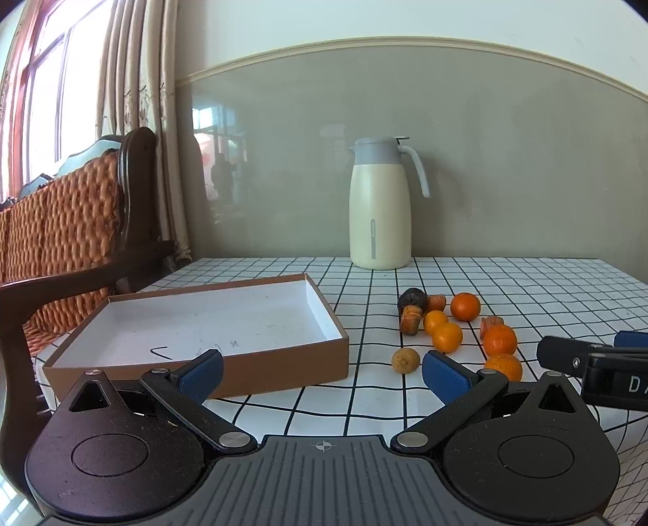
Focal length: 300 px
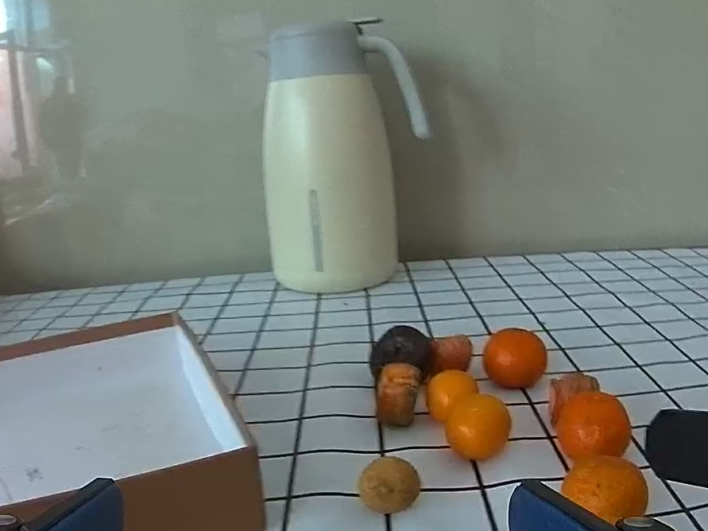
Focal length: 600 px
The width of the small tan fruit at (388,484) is 2.8 centimetres.
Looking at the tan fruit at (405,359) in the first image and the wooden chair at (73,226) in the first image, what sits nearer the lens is the tan fruit.
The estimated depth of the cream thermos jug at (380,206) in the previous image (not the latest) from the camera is 57.7 centimetres.
